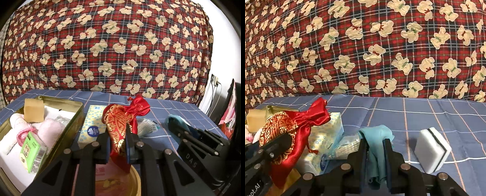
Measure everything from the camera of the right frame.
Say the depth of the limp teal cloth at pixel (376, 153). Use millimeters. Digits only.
94
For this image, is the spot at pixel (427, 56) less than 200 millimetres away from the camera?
No
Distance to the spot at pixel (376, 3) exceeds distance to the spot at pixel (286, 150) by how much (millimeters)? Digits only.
207
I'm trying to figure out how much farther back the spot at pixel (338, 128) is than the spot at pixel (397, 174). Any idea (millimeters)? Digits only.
172
